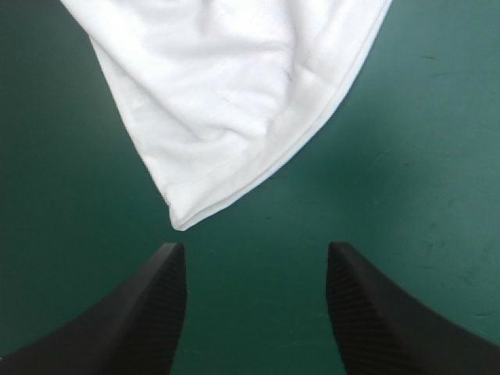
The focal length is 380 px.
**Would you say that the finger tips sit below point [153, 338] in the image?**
No.

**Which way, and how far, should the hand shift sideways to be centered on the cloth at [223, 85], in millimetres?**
17 mm to the left.

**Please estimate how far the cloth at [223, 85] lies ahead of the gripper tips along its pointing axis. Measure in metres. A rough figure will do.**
0.13 m.

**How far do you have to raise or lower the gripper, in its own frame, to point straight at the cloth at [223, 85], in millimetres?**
39 mm up.

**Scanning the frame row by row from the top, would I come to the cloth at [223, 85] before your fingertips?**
Yes.

